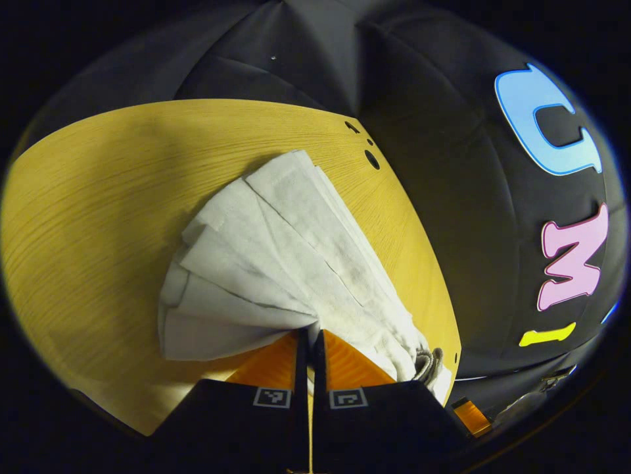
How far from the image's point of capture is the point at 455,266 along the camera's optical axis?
54.0cm

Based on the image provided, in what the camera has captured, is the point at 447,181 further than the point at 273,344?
Yes

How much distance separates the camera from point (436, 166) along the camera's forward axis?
43.4 centimetres

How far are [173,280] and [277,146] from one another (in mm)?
171

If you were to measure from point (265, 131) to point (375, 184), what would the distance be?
0.782 ft

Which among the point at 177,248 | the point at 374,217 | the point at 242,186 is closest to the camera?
the point at 177,248

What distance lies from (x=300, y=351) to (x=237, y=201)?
115mm

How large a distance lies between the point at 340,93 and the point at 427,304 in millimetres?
608

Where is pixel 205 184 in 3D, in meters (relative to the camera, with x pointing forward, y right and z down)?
(0.124, -0.074, -0.040)

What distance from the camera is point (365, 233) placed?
265 mm

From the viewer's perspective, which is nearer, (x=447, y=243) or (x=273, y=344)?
(x=273, y=344)

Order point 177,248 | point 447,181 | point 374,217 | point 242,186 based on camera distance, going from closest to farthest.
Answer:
point 177,248
point 242,186
point 374,217
point 447,181

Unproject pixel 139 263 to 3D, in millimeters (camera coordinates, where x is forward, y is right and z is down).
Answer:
(81, -93, 15)

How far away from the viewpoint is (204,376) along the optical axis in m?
0.082

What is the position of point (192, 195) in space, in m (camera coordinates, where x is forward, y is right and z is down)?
(0.115, -0.078, -0.030)

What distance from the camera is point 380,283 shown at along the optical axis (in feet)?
0.710

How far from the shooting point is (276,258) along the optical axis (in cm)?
14.4

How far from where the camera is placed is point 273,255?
14.3 centimetres

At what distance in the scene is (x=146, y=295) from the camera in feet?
0.265

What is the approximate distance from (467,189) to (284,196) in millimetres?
471

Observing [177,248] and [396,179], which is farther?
[396,179]

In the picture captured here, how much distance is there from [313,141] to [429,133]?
1.103ft

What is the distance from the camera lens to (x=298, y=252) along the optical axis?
16.0 cm
